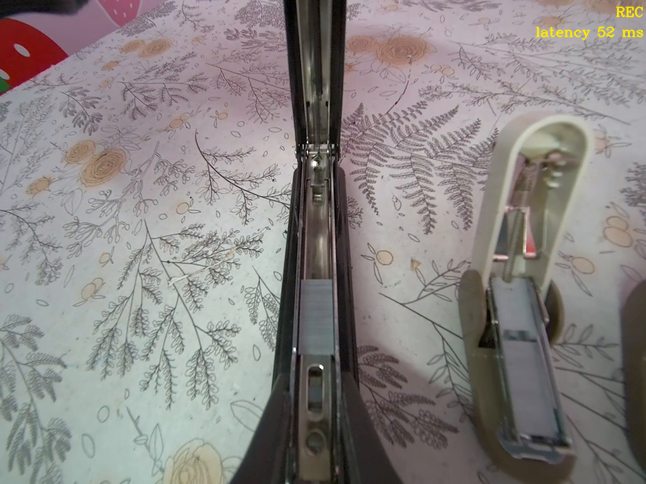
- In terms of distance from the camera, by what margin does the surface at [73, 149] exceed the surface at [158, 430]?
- 4.5 inches
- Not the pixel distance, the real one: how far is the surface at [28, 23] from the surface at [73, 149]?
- 10.5 inches
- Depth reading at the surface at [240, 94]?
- 9.3 inches
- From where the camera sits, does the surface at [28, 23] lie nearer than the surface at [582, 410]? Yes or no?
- no
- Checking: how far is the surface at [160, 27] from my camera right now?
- 13.2 inches
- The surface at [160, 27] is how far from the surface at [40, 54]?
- 7.1 inches
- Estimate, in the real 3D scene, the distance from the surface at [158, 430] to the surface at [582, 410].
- 6.7 inches
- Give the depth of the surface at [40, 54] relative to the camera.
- 13.9 inches
